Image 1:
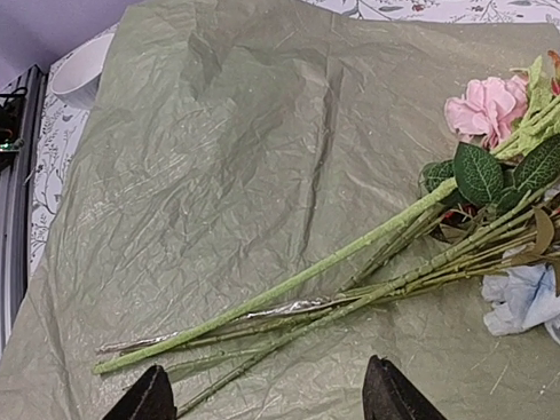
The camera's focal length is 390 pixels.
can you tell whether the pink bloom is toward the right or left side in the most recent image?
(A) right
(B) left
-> (A) right
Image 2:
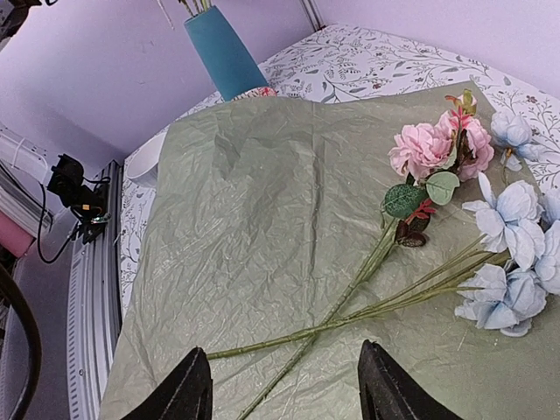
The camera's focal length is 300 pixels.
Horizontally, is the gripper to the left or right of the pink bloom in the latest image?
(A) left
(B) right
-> (A) left
